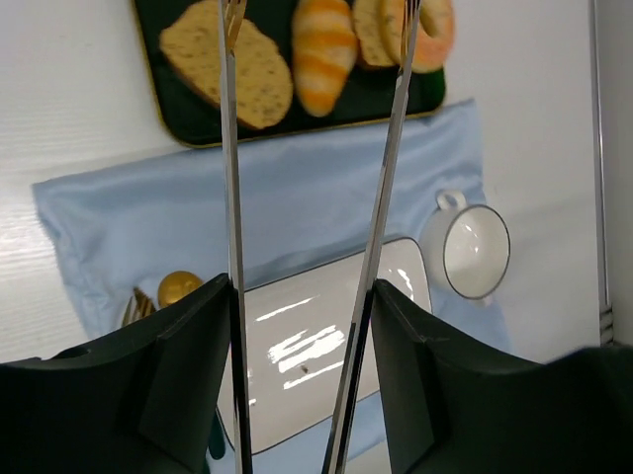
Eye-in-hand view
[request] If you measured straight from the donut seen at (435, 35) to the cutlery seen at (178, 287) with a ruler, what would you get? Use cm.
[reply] 34.1 cm
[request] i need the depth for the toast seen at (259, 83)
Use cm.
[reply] 33.3 cm
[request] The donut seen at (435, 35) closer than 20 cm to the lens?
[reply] nope
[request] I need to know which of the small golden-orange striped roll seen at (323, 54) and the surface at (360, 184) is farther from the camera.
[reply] the surface at (360, 184)
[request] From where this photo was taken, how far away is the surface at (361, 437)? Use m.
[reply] 0.435 m
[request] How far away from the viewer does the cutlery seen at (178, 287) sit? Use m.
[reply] 0.338 m
